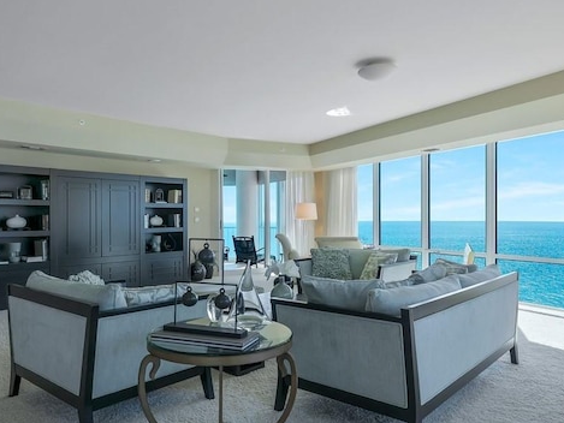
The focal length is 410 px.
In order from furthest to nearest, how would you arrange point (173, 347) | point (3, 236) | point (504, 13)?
point (3, 236)
point (504, 13)
point (173, 347)

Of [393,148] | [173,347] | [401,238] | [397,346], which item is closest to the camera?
[173,347]

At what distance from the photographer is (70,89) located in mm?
4424

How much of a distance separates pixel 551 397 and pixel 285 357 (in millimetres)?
2090

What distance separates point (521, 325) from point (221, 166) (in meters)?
5.33

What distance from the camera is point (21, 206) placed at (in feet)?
18.7

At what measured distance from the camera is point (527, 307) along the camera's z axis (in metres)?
5.71

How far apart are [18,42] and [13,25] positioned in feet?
1.04

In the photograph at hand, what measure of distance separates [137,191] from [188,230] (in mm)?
1425

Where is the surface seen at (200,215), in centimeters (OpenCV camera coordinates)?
(-169, 9, 821)

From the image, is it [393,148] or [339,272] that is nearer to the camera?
[339,272]

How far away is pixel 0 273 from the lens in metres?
5.11

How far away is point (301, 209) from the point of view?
823 centimetres

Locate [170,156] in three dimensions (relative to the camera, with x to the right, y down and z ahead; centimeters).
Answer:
(-189, -92, 674)

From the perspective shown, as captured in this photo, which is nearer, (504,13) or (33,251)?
(504,13)

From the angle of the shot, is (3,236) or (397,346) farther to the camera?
(3,236)

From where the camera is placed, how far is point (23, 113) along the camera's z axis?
4963mm

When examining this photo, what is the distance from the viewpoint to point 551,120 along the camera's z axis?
15.4 feet

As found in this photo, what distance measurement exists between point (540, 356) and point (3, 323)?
5606mm

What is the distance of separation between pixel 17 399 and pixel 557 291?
738 centimetres

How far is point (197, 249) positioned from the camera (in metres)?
8.19

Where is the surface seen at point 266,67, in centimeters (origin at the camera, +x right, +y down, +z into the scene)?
(-16, -140, 399)

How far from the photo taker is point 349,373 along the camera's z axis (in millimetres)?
2360
